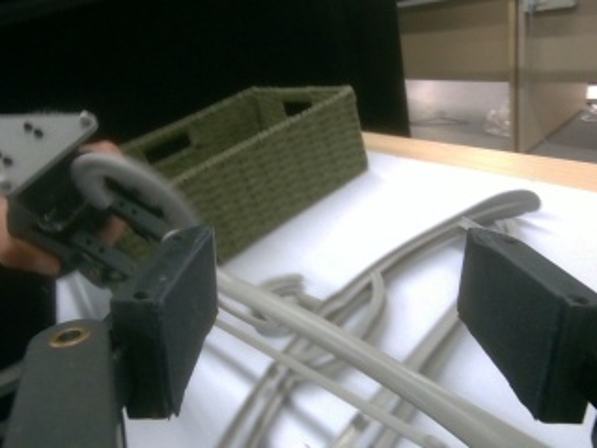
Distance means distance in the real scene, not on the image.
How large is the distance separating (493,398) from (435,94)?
241.6 cm

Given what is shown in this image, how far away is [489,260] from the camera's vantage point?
9.2 centimetres

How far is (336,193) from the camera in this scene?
1.827 feet

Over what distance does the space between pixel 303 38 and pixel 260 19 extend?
0.504 ft

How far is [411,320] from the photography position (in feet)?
1.096

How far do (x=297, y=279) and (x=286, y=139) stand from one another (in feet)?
0.588

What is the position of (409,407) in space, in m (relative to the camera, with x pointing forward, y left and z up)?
(0.270, -0.075, -0.123)

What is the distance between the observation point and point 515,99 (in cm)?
168.7

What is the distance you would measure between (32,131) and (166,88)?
833 mm

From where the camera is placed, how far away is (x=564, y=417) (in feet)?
0.246

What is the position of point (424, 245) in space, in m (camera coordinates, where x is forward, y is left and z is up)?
(0.388, -0.121, -0.021)

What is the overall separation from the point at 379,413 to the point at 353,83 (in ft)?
4.127

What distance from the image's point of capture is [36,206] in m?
0.249

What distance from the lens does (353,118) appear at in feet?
1.808

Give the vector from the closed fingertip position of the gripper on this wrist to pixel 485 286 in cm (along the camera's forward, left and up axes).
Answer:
(-1.9, -3.4, -0.8)

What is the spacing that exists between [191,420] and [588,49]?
5.729ft

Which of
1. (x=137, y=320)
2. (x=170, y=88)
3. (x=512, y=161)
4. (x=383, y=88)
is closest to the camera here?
(x=137, y=320)

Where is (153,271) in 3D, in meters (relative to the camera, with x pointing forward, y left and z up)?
(0.080, 0.028, -0.009)

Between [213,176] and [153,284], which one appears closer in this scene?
[153,284]

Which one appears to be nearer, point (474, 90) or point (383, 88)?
point (383, 88)

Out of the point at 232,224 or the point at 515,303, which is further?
the point at 232,224

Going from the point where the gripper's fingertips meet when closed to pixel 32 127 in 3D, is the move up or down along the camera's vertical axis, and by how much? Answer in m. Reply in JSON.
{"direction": "up", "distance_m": 0.061}

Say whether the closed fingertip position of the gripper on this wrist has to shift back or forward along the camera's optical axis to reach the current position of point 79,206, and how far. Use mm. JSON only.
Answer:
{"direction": "forward", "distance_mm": 152}

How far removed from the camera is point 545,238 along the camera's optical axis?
1.215ft

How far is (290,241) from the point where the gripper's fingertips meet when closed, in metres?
0.373

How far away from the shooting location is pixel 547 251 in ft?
1.167

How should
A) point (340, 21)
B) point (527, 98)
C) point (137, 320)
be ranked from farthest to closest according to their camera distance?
1. point (527, 98)
2. point (340, 21)
3. point (137, 320)
